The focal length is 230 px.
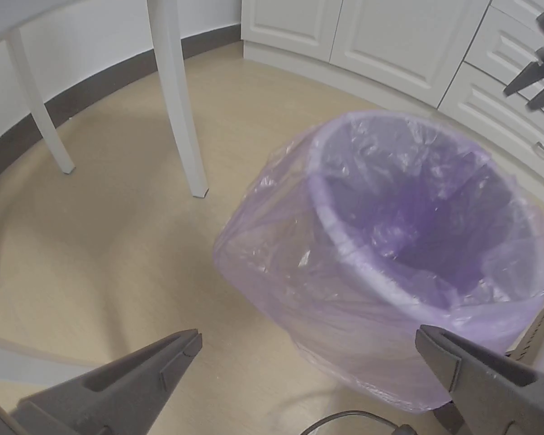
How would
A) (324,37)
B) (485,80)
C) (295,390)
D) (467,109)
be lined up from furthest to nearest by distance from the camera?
(324,37), (467,109), (485,80), (295,390)

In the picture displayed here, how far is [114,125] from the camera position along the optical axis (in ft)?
1.917

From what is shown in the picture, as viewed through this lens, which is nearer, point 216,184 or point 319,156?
point 319,156

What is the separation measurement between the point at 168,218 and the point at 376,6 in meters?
0.786

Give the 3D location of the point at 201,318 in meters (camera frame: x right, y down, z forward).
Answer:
(-0.105, 0.145, 0.321)

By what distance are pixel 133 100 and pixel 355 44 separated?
0.736 metres

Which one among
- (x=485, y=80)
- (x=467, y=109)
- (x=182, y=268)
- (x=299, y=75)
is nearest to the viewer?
(x=182, y=268)

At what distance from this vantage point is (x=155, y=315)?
0.318 meters

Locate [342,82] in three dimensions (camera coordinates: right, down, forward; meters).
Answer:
(0.242, -0.487, 0.743)

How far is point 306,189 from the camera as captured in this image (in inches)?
5.84

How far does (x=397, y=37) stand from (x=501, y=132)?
17.32 inches

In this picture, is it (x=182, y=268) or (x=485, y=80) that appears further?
(x=485, y=80)

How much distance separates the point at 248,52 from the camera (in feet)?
2.845

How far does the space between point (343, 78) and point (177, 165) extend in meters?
0.637

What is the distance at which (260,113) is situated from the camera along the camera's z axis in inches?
24.85

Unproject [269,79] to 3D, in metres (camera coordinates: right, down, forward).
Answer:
(-0.020, -0.501, 0.780)

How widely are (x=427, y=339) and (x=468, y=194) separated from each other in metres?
0.222

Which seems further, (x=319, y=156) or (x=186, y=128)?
(x=186, y=128)

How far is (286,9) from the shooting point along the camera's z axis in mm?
646

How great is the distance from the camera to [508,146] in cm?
50.5

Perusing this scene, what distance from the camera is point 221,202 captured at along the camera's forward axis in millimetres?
443

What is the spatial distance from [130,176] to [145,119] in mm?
229

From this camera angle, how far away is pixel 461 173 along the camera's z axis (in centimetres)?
21.4
